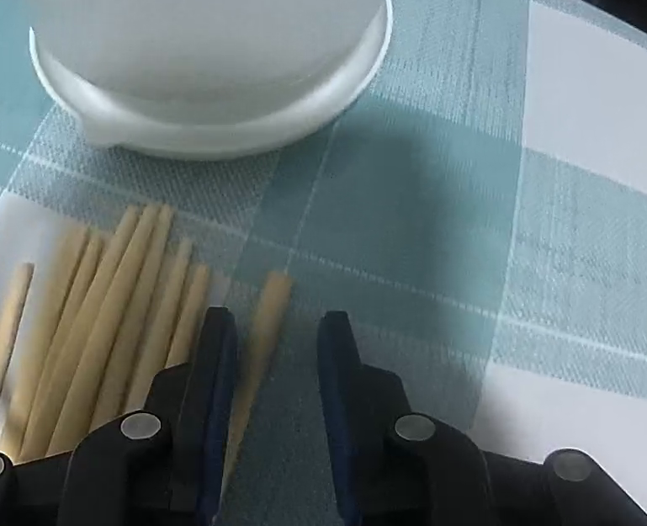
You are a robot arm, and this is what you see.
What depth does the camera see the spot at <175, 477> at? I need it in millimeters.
71 mm.
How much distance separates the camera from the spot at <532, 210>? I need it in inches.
5.9 in.
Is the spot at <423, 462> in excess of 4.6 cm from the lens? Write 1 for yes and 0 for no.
1
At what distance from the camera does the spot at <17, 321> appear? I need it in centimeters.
12.0 cm.
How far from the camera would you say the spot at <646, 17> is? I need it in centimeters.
29.2 cm.
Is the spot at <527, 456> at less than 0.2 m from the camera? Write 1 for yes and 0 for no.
1
